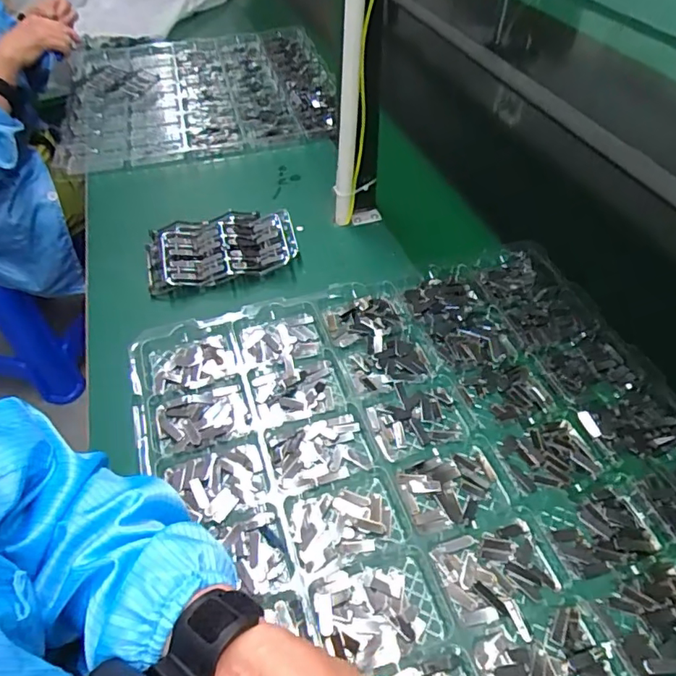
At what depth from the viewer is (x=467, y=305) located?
0.588m

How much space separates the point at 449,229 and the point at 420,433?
43.9cm

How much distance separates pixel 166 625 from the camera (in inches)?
11.29

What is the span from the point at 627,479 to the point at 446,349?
0.657 ft

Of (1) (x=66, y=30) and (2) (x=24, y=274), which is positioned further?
(2) (x=24, y=274)

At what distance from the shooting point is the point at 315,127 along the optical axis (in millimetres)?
879

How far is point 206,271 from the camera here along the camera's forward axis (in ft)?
2.036

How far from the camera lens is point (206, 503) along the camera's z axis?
1.433 ft

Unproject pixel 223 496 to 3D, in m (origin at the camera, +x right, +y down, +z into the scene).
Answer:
(-0.097, 0.134, 0.443)

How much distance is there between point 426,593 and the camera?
0.392 m

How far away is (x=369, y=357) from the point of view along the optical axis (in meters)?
0.542

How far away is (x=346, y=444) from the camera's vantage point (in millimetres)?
476

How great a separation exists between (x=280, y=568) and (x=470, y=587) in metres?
0.144

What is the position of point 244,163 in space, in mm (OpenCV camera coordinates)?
(-150, -280, 838)

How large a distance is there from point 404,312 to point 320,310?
94mm

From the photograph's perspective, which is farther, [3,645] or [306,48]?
[306,48]

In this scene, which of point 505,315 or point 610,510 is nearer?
point 610,510

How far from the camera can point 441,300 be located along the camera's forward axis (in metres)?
0.594

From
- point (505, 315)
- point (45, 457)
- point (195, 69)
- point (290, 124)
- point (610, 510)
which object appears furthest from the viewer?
point (195, 69)

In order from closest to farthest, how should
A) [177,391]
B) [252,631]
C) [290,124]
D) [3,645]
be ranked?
[3,645]
[252,631]
[177,391]
[290,124]

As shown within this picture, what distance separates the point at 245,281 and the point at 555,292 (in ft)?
1.189

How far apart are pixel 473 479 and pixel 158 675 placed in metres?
0.282

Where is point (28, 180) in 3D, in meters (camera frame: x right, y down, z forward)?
(-0.657, -0.334, 1.109)
